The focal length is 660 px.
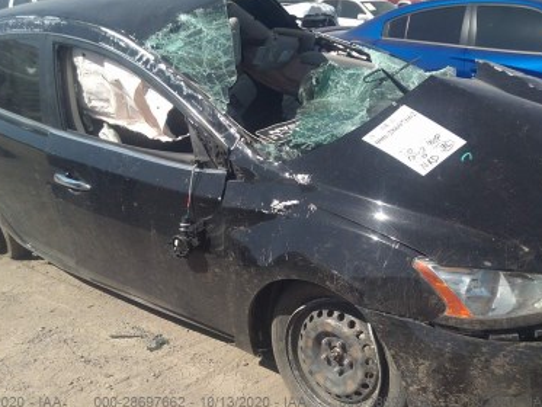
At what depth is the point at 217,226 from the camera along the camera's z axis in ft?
9.57

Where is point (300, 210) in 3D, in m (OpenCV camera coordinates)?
(0.12, 0.03, 2.65)

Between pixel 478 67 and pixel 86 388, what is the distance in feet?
9.06

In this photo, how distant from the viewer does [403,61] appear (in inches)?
160

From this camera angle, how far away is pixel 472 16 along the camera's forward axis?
6.17 m

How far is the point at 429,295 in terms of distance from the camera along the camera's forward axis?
2263mm

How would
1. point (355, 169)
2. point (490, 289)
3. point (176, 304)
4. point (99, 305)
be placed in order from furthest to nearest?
point (99, 305) > point (176, 304) > point (355, 169) > point (490, 289)

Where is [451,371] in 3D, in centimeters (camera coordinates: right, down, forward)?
(63, 59, 226)

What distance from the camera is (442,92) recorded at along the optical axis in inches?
120

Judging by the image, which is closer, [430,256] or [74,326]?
[430,256]

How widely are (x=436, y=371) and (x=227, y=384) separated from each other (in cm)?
125

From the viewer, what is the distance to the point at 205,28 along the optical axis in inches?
138

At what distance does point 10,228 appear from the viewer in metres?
4.42

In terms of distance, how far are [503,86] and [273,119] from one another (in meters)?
1.22

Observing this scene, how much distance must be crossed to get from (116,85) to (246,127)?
766mm

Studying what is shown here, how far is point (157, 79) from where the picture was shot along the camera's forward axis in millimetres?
3171

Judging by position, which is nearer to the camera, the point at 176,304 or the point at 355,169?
the point at 355,169

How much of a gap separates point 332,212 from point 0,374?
6.63 feet

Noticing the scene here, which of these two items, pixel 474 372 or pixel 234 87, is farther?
pixel 234 87

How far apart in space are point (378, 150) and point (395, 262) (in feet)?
1.92

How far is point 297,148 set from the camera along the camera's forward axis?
115 inches

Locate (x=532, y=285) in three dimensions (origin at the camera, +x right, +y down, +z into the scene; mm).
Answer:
(890, 279, 2189)

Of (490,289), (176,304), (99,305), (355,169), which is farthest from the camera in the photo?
(99,305)
